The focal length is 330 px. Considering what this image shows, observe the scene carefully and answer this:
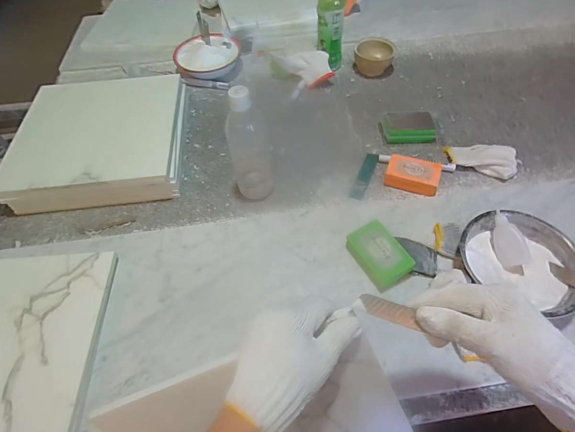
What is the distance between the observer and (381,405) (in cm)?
36.4

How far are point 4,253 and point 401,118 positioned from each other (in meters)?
0.76

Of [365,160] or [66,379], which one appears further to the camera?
[365,160]

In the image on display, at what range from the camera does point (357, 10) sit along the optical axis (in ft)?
3.24

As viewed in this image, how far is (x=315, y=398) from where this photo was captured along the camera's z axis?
349mm

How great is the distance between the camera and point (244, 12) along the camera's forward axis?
0.90 meters

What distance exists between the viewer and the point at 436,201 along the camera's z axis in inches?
23.16

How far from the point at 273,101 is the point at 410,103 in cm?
31.7

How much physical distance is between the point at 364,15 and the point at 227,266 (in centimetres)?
86.8

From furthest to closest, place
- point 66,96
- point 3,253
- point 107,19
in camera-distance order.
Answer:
point 107,19 > point 66,96 > point 3,253

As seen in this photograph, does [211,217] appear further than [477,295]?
Yes

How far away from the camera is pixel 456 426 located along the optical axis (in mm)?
1007

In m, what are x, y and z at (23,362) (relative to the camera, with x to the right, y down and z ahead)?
(-0.348, 0.193, 0.432)

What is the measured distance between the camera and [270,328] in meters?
0.28

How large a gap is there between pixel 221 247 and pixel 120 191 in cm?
21.4

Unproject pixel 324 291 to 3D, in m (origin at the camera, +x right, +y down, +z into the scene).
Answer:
(0.056, 0.114, 0.499)

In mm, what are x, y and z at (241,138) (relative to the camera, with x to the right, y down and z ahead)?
(-73, -122, 517)

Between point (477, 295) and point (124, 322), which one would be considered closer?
point (477, 295)

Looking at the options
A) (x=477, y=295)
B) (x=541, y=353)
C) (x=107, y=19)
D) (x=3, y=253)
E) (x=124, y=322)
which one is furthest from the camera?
(x=107, y=19)

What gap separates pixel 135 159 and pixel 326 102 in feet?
1.41

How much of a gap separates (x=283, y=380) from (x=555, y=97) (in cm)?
87.3

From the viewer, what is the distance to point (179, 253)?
1.771 ft

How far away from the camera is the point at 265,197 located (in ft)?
2.00
